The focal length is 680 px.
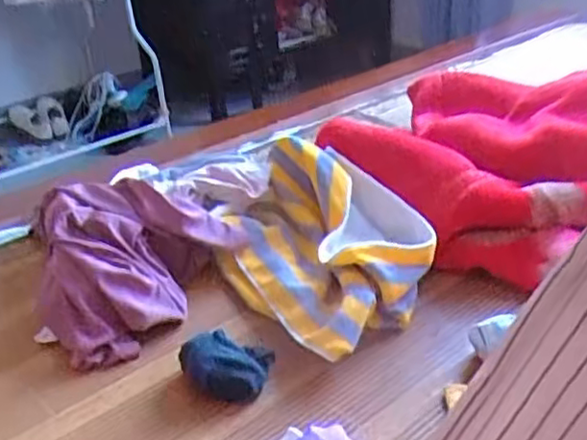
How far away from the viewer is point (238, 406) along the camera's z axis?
668 millimetres

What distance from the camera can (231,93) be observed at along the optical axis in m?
2.927

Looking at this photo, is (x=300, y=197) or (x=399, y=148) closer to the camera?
(x=399, y=148)

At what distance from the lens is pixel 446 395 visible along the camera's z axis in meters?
0.661

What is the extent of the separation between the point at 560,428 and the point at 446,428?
0.057m

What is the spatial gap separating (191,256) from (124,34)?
213.5 cm

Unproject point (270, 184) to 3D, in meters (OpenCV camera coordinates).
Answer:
(-0.033, -0.050, 0.966)

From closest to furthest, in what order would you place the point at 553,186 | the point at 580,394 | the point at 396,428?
the point at 580,394
the point at 396,428
the point at 553,186

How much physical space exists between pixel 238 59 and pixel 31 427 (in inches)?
83.14

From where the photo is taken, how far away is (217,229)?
2.813 ft

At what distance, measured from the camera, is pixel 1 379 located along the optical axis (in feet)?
2.353

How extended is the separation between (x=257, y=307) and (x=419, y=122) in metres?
0.448

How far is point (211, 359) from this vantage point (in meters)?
0.668

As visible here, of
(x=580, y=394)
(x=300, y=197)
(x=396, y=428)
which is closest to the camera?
(x=580, y=394)

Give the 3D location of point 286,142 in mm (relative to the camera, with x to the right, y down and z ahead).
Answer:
(-10, -112, 981)

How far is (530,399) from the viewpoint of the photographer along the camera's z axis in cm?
31.4

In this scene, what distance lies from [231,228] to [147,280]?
14.8 centimetres

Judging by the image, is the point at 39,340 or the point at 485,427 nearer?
the point at 485,427

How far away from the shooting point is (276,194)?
963mm

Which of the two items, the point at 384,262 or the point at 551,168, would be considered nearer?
the point at 384,262

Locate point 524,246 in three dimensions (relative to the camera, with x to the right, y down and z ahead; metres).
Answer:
(0.276, 0.032, 0.802)

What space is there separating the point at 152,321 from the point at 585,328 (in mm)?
539

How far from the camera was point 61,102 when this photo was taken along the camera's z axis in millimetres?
2714
